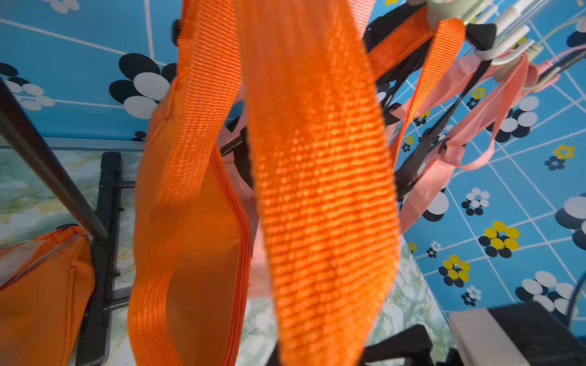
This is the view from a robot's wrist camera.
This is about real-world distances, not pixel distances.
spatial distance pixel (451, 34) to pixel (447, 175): 10 in
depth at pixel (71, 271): 11 in
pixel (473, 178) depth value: 25 in
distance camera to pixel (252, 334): 15 in
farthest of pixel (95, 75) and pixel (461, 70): pixel (95, 75)
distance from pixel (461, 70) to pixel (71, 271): 24 in
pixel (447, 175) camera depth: 14 in
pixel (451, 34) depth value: 7 in
